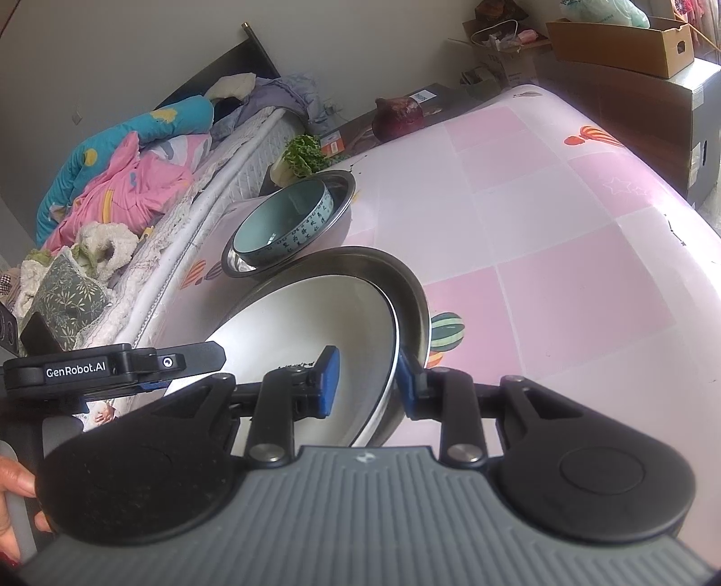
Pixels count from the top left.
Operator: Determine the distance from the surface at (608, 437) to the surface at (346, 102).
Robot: Looks like 1939 millimetres.
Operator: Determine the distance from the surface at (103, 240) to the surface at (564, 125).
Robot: Looks like 875 millimetres.
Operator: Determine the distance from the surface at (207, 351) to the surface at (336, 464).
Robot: Looks like 169 millimetres.
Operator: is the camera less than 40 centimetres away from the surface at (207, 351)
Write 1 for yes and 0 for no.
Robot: 1
